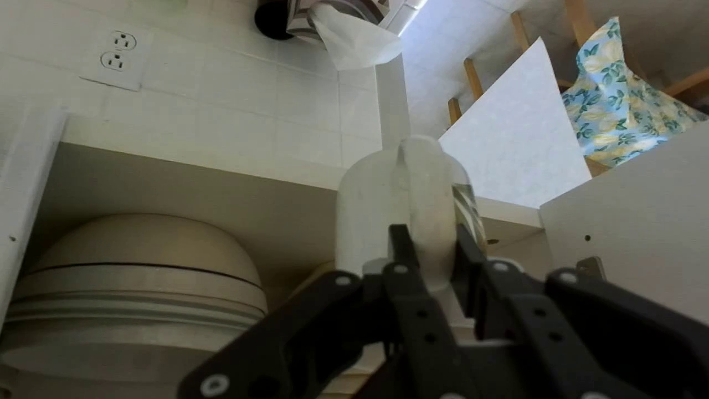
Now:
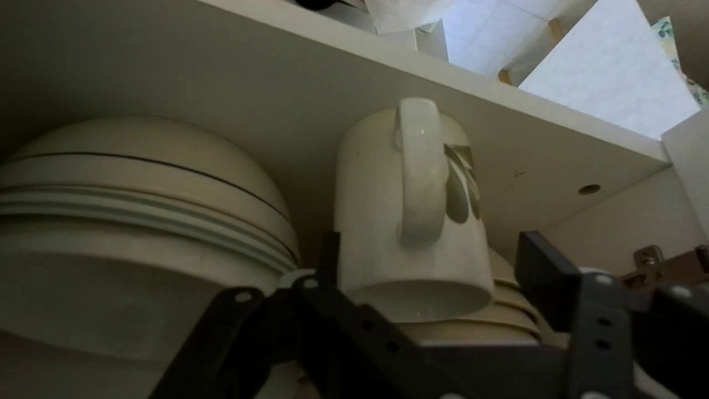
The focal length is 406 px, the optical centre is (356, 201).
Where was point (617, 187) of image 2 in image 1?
[510, 240]
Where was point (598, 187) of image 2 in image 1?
[497, 240]
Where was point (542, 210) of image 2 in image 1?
hidden
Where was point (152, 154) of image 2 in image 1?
[154, 258]
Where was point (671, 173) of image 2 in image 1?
[543, 235]
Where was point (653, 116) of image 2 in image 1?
[556, 165]
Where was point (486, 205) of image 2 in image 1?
hidden
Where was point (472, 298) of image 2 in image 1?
hidden
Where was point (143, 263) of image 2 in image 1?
[154, 344]
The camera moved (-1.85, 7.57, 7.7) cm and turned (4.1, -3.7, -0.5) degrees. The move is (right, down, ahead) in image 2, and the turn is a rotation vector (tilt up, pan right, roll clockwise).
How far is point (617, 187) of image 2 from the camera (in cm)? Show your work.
In image 1: (510, 240)
Lens distortion: small
Without the rotation = (510, 240) rotated by (-4.1, 3.7, 0.5) degrees = (542, 273)
Parallax in y = 273 − 187 = 86 px
Pixels from centre = 273 − 201 = 72 px
Depth = (focal length × move down − pixels from centre × move ahead) ÷ parallax = (406 × 7.57 − 72 × 7.7) ÷ 86 = (3073.42 − 554.4) ÷ 86 = 2519.02 ÷ 86 = 29.3 cm
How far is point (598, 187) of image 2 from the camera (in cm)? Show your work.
In image 1: (497, 240)
Lens distortion: small
Without the rotation = (497, 240) rotated by (-4.1, 3.7, 0.5) degrees = (528, 272)
Parallax in y = 272 − 187 = 85 px
Pixels from centre = 272 − 201 = 71 px
Depth = (focal length × move down − pixels from centre × move ahead) ÷ parallax = (406 × 7.57 − 71 × 7.7) ÷ 85 = (3073.42 − 546.7) ÷ 85 = 2526.72 ÷ 85 = 29.7 cm
